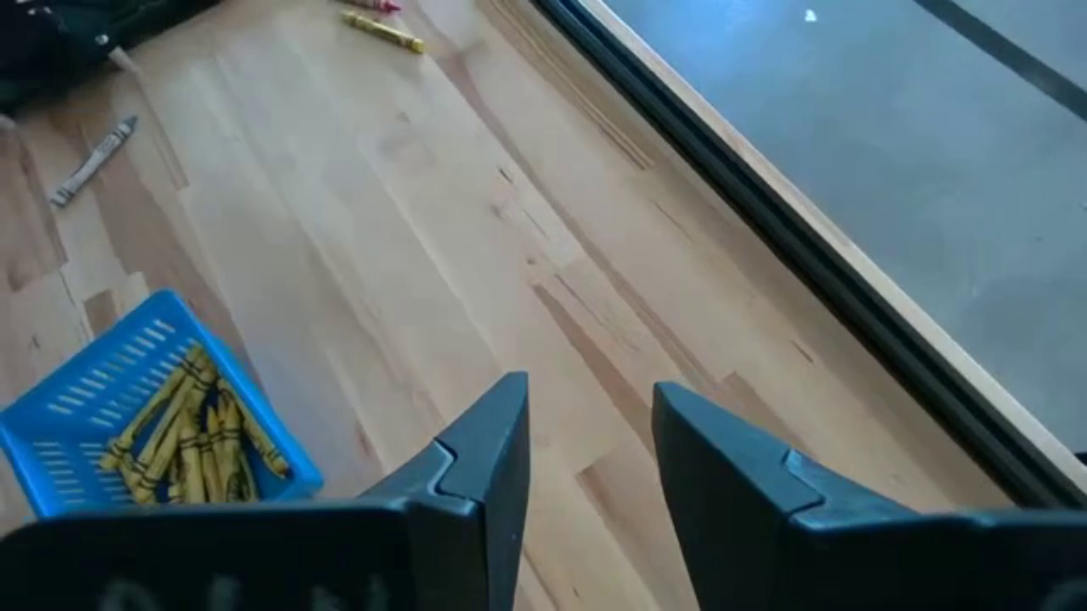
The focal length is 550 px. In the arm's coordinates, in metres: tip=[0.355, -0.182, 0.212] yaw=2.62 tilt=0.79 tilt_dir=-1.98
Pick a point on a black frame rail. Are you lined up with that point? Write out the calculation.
Black frame rail: at (1028, 476)
Where the gripper would land, going straight down: (616, 498)
Gap right in the image ≈ 0.214 m
Gap up in the image ≈ 0.009 m
Image right, in the arm's axes = (cos(yaw), sin(yaw)) = (cos(2.62), sin(2.62)) = (-0.867, 0.498)
Image up, in the arm's axes = (-sin(yaw), cos(yaw)) = (-0.498, -0.867)
Move = gap right * image right + gap up * image up = 0.214 * (-0.867, 0.498) + 0.009 * (-0.498, -0.867) = (-0.190, 0.099) m
Goal = tip + move = (0.355, -0.182) + (-0.190, 0.099) = (0.165, -0.083) m
Distance to move = sqrt((-0.190)^2 + 0.099^2) = 0.214 m
Lined up (within 0.02 m)? 0.214 >= 0.02, so no
